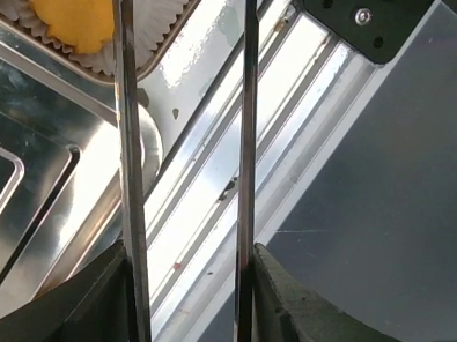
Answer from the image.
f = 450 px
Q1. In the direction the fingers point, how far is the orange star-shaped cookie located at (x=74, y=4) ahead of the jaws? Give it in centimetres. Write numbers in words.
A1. Twelve centimetres.

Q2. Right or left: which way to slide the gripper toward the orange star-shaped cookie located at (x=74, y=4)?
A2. Left.

